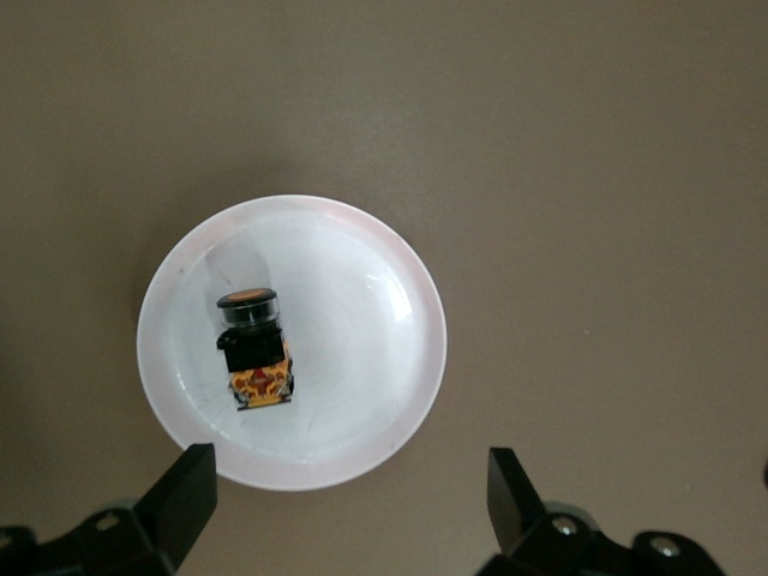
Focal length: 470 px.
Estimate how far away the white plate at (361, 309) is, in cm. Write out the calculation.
Real size ≈ 18.2 cm
Opposite edges: (137, 343), (445, 343)
Size in pixels = 445 - 137 = 308 px
Distance = focal length * real size / size in pixels = 470 * 18.2 / 308 = 27.8 cm
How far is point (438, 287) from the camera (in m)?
0.302
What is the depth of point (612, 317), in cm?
32.3
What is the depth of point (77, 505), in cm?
28.6
